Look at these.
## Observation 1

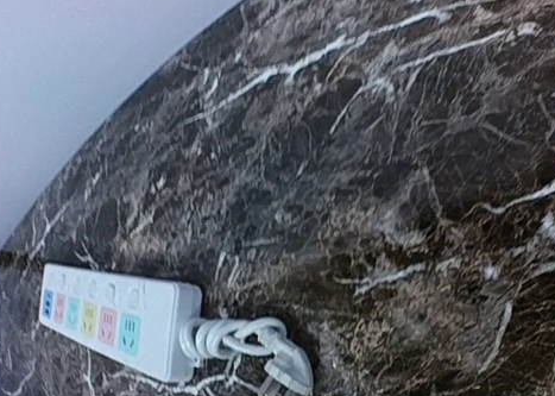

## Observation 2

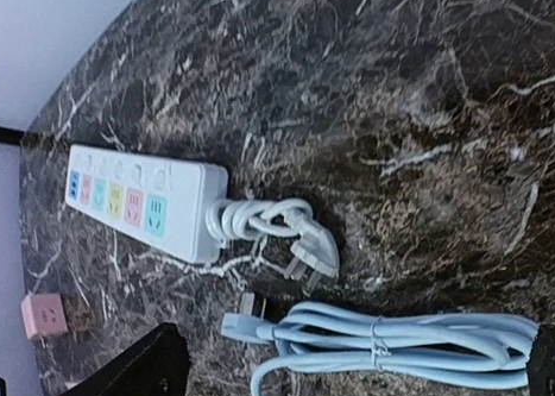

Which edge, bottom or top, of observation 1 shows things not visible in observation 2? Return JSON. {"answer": "top"}
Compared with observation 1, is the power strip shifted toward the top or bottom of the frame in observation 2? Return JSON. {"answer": "top"}
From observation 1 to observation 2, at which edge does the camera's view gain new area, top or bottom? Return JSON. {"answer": "bottom"}
